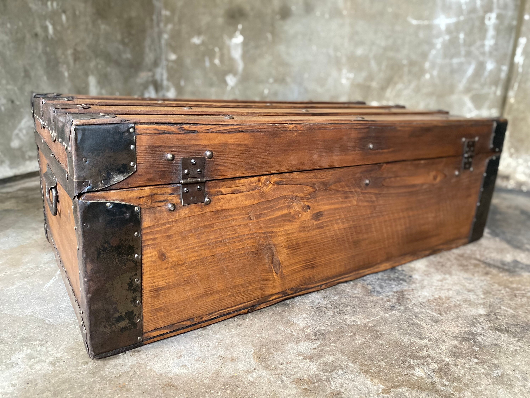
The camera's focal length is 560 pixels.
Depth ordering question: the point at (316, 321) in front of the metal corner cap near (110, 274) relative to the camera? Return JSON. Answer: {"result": false}
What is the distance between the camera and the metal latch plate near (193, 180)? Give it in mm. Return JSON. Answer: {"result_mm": 900}
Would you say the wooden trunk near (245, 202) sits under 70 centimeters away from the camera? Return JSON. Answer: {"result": false}
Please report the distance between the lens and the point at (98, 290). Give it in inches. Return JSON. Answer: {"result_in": 33.9}
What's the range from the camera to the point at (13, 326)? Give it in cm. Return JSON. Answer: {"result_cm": 96.1}
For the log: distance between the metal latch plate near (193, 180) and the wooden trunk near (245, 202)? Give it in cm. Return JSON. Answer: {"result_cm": 11.3}
